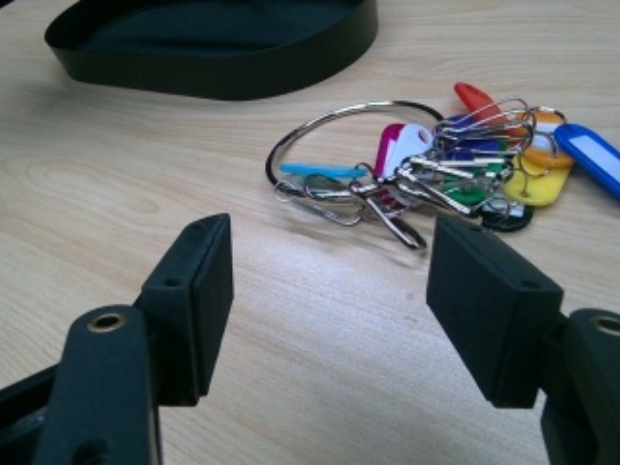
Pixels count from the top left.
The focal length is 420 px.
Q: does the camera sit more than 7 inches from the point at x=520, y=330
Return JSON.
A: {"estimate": false}
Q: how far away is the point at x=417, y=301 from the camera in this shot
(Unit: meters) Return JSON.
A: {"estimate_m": 0.154}
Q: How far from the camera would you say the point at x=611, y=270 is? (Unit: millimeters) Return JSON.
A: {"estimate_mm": 147}
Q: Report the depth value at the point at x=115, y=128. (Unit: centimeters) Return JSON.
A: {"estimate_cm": 27.8}
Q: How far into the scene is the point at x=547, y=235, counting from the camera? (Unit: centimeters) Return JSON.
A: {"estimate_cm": 16.1}
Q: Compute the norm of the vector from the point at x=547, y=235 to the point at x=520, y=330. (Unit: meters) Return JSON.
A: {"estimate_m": 0.104}
